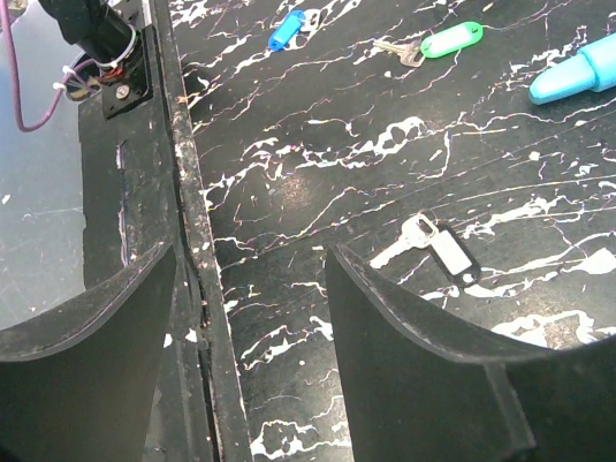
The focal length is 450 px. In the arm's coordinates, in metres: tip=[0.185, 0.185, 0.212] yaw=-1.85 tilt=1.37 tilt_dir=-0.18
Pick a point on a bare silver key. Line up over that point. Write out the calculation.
Bare silver key: pixel (418, 231)
Spot straight below the gripper: (378, 346)
Offset right in the image ≈ 0.039 m
Offset up in the image ≈ 0.078 m
Image right, in the arm's axes = (cos(yaw), sin(yaw)) = (cos(-1.85), sin(-1.85)) = (-0.276, -0.961)
Image up, in the arm's axes = (-sin(yaw), cos(yaw)) = (0.961, -0.276)
Move = offset right * image right + offset up * image up = 0.039 * (-0.276, -0.961) + 0.078 * (0.961, -0.276) = (0.064, -0.059) m
Goal = tip + move = (0.185, 0.185) + (0.064, -0.059) = (0.249, 0.126) m
Length of the move = sqrt(0.064^2 + (-0.059)^2) = 0.087 m
Lined up to begin with (within 0.02 m)? 0.087 >= 0.02, so no
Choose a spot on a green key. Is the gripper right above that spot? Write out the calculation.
Green key: pixel (446, 42)
Spot straight below the gripper: (378, 346)
Offset right in the image ≈ 0.088 m
Offset up in the image ≈ 0.233 m
Image right, in the arm's axes = (cos(yaw), sin(yaw)) = (cos(-1.85), sin(-1.85)) = (-0.276, -0.961)
Image up, in the arm's axes = (-sin(yaw), cos(yaw)) = (0.961, -0.276)
Move = offset right * image right + offset up * image up = 0.088 * (-0.276, -0.961) + 0.233 * (0.961, -0.276) = (0.200, -0.149) m
Goal = tip + move = (0.185, 0.185) + (0.200, -0.149) = (0.385, 0.036) m
Length of the move = sqrt(0.200^2 + (-0.149)^2) = 0.249 m
Lined up (within 0.02 m)? 0.249 >= 0.02, so no
